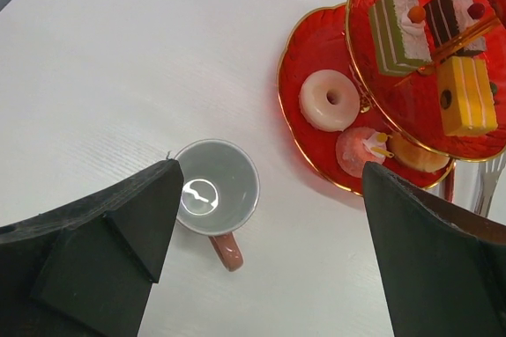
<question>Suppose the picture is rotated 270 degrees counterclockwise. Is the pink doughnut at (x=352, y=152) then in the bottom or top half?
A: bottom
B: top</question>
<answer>A</answer>
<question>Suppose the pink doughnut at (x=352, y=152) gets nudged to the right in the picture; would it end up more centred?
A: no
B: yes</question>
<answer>A</answer>
